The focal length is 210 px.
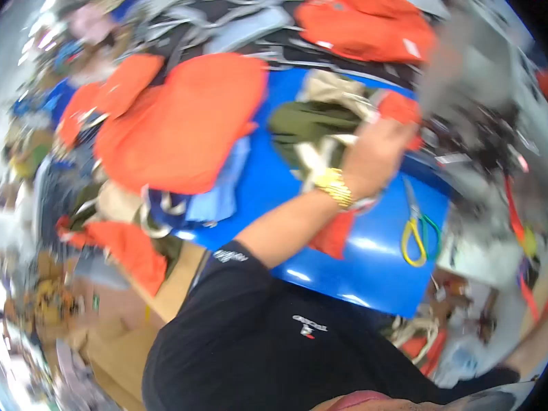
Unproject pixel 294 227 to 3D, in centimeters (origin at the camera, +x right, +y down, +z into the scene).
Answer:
(3.2, 3.4, 32.1)

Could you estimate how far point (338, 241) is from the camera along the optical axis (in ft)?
1.252

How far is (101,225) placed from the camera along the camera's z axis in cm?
59.9

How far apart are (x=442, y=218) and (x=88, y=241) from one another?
3.933 feet

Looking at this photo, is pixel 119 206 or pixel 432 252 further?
pixel 119 206

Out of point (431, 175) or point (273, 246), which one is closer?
point (273, 246)

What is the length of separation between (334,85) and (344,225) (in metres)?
0.275

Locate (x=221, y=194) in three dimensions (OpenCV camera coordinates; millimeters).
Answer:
(-112, -25, 445)

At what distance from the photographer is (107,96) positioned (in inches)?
23.95

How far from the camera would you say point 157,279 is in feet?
2.096

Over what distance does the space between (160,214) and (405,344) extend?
1.062 meters

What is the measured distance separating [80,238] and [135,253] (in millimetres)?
271

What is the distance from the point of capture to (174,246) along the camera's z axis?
0.612m

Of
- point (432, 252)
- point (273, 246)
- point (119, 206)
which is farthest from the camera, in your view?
point (119, 206)

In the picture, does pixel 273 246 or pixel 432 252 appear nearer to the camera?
pixel 273 246

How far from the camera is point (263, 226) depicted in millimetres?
344

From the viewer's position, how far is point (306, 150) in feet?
1.385

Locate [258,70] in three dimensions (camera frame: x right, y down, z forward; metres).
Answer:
(-0.029, -0.312, 0.413)

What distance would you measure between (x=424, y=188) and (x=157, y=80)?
3.066ft

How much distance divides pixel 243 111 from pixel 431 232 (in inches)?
19.62

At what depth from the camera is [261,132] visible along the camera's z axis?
47.0cm

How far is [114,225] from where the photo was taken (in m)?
0.595

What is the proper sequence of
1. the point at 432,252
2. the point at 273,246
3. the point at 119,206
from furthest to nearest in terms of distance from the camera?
the point at 119,206, the point at 432,252, the point at 273,246
